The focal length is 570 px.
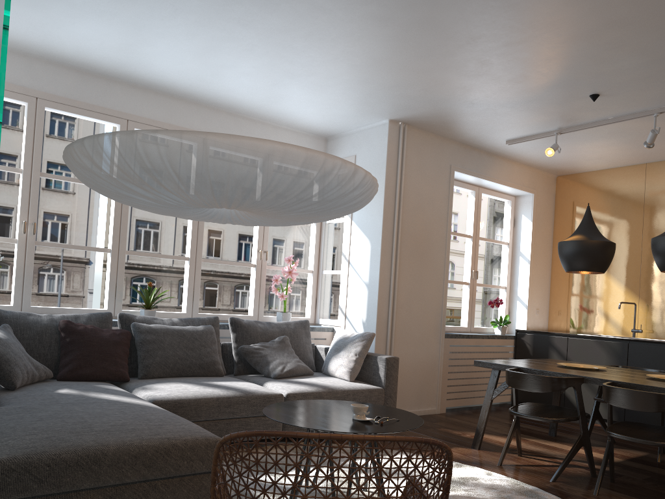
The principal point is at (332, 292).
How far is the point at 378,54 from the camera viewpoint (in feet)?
13.0

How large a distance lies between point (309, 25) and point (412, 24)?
65 centimetres

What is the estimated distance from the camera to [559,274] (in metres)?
6.97

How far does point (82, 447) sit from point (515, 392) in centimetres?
297

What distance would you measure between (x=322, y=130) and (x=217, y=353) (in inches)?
104

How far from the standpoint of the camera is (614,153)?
5.94 metres

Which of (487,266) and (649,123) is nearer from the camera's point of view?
(649,123)

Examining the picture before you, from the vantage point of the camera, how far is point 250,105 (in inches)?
204

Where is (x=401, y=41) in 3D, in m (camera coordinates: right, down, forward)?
(0.45, -1.64, 3.75)

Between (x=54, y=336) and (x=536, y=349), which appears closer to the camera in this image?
(x=54, y=336)

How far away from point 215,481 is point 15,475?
3.30ft

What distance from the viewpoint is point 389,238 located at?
538 cm

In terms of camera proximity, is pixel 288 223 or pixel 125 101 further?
pixel 125 101

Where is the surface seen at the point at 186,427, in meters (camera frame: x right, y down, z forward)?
(-0.69, 0.63, 2.71)

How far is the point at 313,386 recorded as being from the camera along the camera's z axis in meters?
4.30

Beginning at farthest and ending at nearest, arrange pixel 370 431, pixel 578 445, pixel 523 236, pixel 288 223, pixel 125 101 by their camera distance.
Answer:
1. pixel 523 236
2. pixel 125 101
3. pixel 578 445
4. pixel 288 223
5. pixel 370 431

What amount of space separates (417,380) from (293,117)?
281cm

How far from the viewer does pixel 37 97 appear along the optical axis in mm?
4383

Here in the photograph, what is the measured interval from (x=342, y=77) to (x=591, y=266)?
92.8 inches

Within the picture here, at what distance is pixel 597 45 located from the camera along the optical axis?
363cm

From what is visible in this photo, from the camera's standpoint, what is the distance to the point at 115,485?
2364 millimetres

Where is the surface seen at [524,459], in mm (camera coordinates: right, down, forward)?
(1411, 1222, 4223)

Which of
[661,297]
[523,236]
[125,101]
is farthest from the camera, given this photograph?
[523,236]
